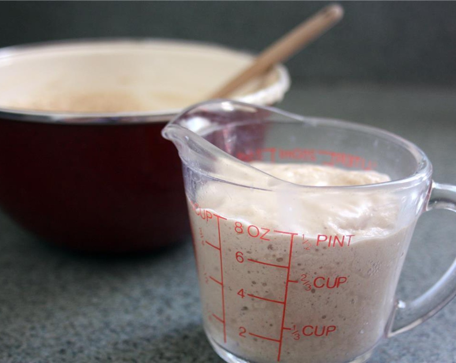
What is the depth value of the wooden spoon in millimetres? 543 mm.
